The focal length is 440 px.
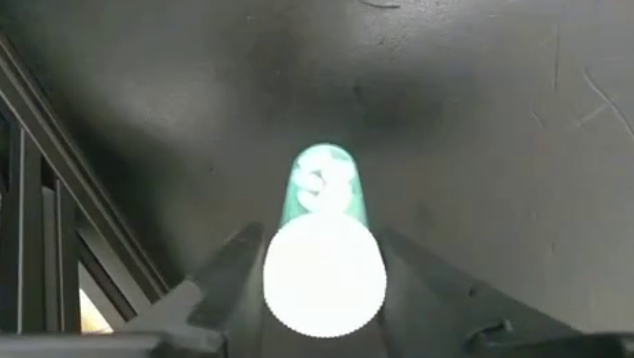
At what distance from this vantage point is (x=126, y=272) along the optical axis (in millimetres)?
159

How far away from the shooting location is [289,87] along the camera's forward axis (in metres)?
0.150

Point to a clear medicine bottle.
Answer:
(323, 194)

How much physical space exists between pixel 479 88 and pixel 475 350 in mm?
109

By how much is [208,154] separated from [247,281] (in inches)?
3.71

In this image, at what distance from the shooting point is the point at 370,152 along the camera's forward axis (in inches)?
6.30

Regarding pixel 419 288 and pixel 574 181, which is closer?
pixel 419 288

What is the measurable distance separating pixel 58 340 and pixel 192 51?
125 millimetres

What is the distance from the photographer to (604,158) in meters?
0.162

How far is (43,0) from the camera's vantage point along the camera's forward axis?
136 mm

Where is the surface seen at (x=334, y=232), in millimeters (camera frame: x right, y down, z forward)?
(3, 10, 89)

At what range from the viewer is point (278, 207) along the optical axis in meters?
0.170

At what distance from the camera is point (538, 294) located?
0.187m

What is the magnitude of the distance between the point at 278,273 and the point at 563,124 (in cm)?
11.9

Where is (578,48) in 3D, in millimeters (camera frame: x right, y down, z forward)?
(82, -41, 146)

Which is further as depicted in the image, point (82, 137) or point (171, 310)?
point (82, 137)

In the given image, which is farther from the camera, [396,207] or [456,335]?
[396,207]

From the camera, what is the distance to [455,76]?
0.149m
